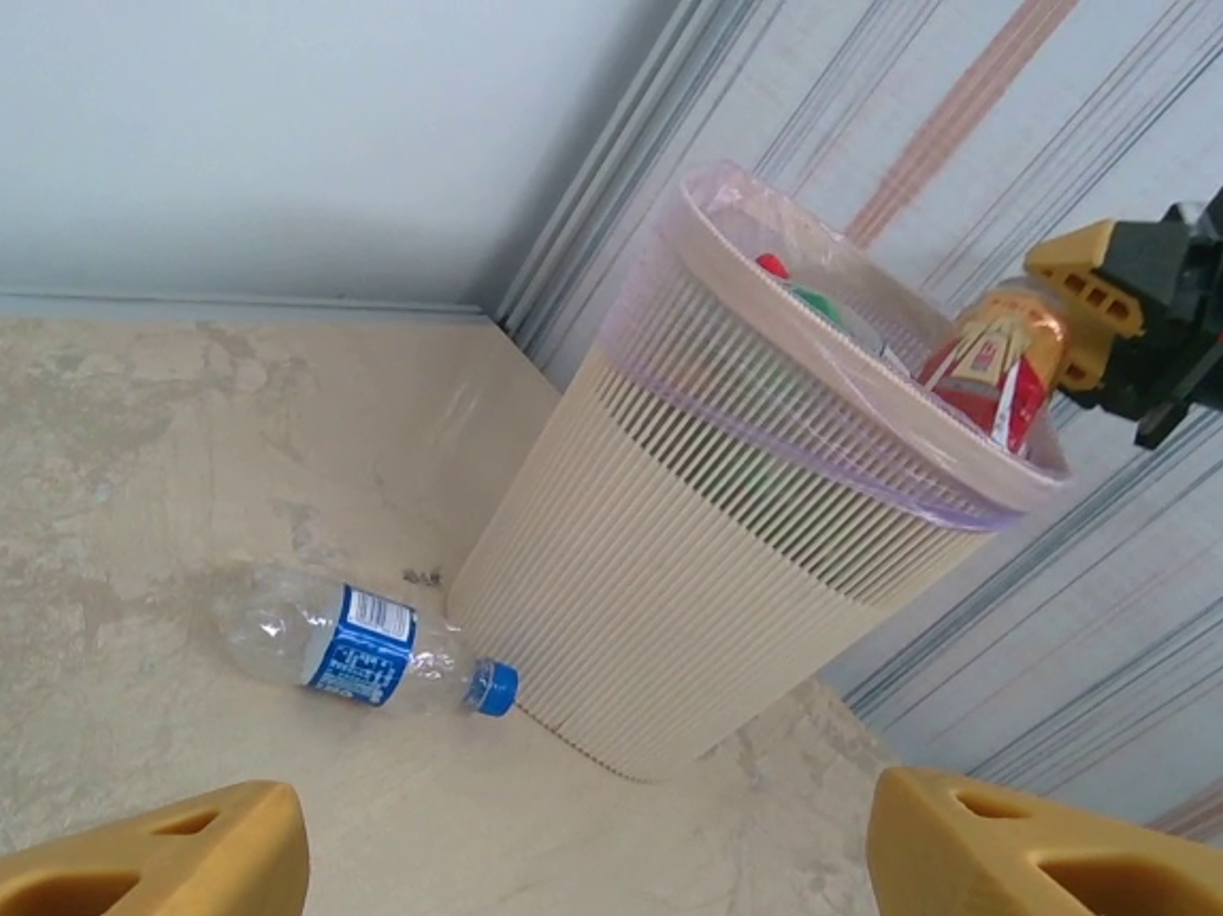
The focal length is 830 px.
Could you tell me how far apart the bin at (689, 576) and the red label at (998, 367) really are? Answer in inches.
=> That's roughly 7.0 in.
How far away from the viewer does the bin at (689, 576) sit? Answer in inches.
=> Approximately 16.9 in.
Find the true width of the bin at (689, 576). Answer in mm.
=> 205 mm wide.
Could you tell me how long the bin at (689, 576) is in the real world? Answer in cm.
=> It's 36.9 cm long.
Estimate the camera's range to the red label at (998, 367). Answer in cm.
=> 38.9 cm, roughly.
